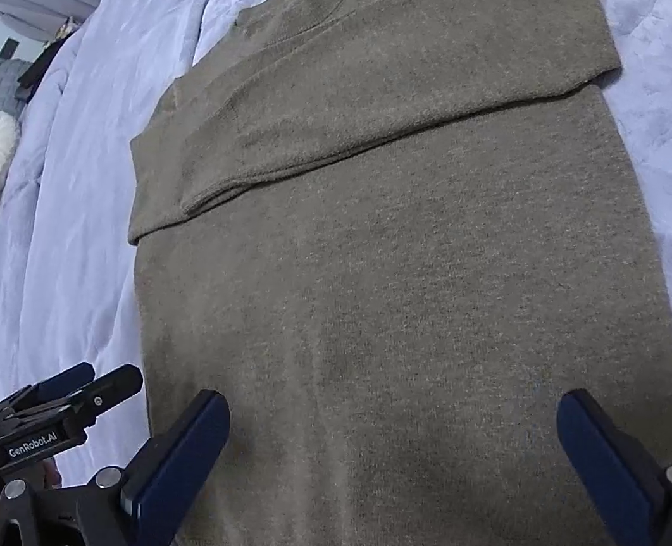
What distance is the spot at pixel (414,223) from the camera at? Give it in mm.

Its depth is about 220 mm.

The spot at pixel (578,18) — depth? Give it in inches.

It's 7.1 in away.

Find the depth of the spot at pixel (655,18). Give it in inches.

About 5.8 in.

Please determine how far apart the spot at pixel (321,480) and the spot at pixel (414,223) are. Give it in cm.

About 16.8 cm.

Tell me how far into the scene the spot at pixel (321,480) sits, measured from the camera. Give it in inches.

The spot at pixel (321,480) sits about 8.7 in away.

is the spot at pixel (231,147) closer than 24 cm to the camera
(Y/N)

N.

